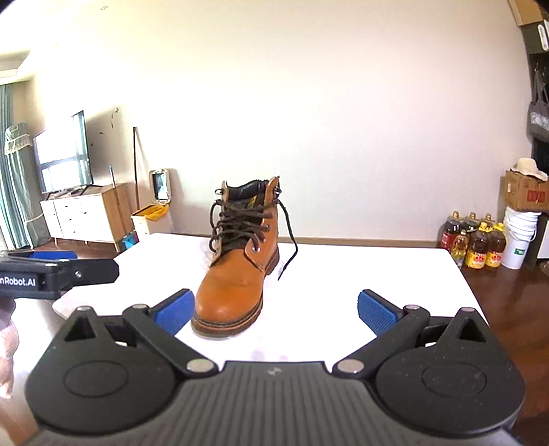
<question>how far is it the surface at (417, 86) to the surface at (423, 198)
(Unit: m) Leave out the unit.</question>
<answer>0.79</answer>
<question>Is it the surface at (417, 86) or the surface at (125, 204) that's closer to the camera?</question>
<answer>surface at (417, 86)</answer>
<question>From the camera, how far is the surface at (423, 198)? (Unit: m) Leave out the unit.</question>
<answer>1.58</answer>
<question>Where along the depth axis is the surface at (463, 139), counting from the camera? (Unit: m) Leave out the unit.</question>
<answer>1.31</answer>
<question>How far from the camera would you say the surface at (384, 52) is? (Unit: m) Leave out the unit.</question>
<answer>1.23</answer>
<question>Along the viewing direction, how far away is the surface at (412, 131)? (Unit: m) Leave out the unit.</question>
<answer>1.41</answer>
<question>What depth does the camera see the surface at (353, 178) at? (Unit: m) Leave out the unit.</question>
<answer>1.66</answer>
